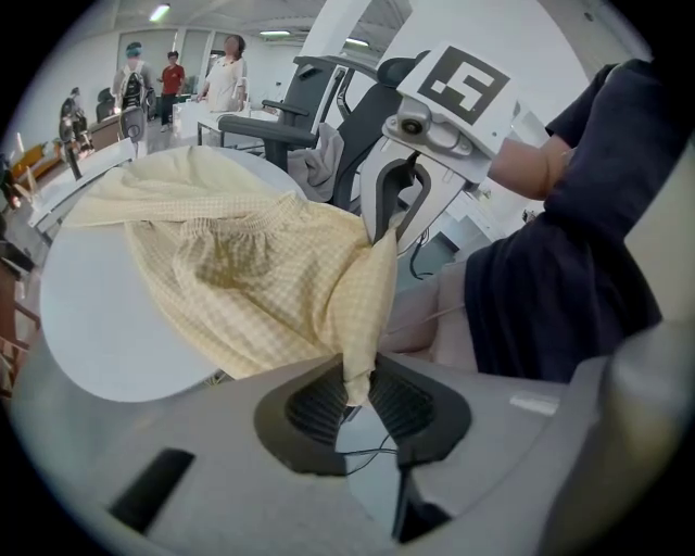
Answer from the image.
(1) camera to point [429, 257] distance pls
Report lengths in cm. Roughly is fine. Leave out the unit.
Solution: 178
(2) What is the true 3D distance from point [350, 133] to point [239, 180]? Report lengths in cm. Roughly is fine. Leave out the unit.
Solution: 60
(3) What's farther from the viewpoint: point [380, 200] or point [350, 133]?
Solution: point [350, 133]
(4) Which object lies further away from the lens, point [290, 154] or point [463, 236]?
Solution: point [463, 236]
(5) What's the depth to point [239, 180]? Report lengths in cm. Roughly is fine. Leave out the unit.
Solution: 22
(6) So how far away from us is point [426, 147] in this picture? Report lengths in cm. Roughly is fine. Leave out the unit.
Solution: 12
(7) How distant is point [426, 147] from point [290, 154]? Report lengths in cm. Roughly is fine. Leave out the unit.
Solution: 61
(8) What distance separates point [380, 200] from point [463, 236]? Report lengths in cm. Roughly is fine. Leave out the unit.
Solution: 242
